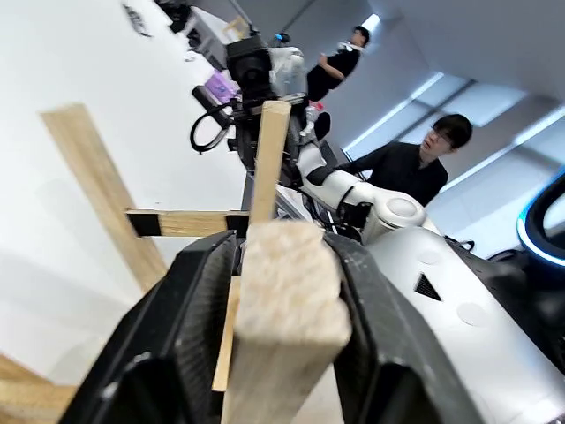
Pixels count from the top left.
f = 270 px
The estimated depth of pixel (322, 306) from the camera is 6.4 centimetres.
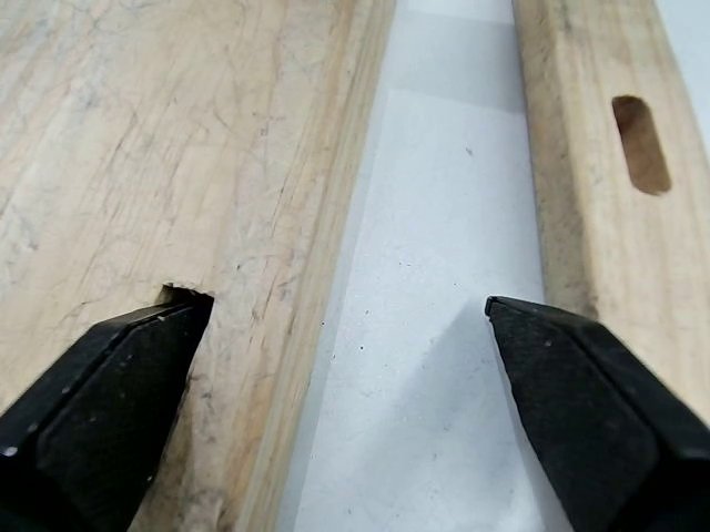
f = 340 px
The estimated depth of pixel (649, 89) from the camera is 10.4 centimetres.
